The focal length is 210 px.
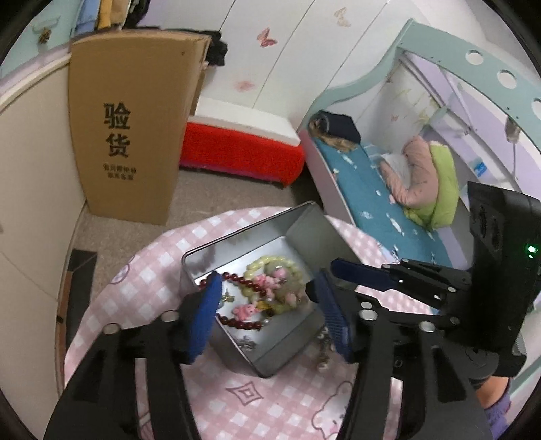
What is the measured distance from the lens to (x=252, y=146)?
1115 mm

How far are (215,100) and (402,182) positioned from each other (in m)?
1.38

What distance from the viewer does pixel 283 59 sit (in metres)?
0.99

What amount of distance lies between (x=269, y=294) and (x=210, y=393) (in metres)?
0.11

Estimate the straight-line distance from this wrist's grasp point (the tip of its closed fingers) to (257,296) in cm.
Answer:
6.6

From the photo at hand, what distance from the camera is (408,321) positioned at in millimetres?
85

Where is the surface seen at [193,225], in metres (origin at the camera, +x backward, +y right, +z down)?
(-0.215, -0.079, 0.000)

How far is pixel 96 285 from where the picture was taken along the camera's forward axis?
654 mm

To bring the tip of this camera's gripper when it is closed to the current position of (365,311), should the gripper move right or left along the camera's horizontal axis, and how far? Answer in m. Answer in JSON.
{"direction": "right", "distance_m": 0.041}

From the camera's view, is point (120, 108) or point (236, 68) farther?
point (236, 68)

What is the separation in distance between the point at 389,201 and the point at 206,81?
4.592 ft

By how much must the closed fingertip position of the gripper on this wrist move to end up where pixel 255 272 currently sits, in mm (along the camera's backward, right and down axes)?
(-77, -12, 12)

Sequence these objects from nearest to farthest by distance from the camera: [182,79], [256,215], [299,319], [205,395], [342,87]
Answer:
[205,395]
[299,319]
[256,215]
[182,79]
[342,87]

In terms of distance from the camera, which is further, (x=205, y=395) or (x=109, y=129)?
(x=109, y=129)

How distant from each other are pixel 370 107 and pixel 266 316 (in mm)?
1718

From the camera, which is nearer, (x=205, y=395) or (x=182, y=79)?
(x=205, y=395)

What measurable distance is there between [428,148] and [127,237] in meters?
1.97

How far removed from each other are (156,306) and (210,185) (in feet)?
3.76

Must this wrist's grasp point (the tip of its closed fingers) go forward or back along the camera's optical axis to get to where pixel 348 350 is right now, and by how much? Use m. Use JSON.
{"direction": "back", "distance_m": 0.068}

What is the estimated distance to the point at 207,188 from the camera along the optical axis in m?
1.21

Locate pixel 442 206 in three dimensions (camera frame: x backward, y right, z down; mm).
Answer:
(-1070, 1224, -134)

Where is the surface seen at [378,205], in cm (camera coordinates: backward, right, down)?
(-108.0, 64.1, -11.4)

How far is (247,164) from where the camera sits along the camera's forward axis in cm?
121.4

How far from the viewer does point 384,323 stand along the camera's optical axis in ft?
0.22

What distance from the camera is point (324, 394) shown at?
157mm

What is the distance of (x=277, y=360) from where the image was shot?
124mm

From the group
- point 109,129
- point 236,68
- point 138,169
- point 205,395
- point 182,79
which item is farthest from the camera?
point 236,68
